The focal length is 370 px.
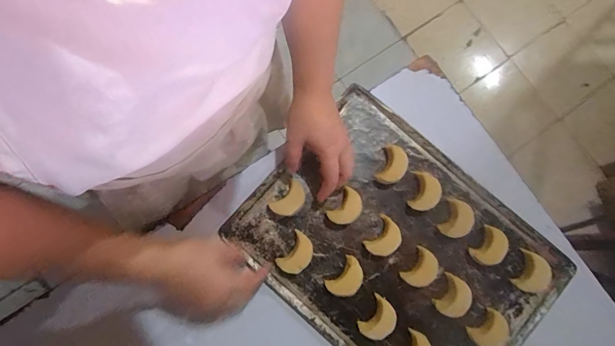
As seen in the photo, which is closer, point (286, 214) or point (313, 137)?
point (313, 137)

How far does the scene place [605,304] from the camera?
1.910ft

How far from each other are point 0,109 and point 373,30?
1.399 meters

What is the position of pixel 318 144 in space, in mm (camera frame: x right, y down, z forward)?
(15, -38, 498)

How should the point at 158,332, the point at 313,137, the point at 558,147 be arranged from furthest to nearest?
the point at 558,147 → the point at 158,332 → the point at 313,137

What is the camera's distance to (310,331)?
559 mm

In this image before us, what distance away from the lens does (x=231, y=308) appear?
18.51 inches

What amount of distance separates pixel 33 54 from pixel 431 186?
519 millimetres

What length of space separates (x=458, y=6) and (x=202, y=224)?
1.432m

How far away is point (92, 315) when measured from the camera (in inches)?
21.43

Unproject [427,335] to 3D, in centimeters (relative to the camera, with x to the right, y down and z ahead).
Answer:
(18.2, 24.7, 56.4)

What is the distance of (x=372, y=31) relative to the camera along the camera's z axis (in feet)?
4.614

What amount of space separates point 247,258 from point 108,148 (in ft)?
1.204

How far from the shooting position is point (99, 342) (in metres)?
0.538

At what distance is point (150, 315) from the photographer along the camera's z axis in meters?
0.552

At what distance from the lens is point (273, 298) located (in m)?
0.562

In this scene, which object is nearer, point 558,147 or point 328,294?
point 328,294

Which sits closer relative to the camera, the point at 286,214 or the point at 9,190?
the point at 9,190

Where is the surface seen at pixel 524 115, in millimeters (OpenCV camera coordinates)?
(886, -235, 1514)

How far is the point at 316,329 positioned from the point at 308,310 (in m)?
0.032

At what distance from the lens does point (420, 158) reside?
0.595 m

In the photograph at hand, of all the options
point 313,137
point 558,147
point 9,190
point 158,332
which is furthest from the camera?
point 558,147

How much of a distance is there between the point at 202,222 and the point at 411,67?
42.4 centimetres
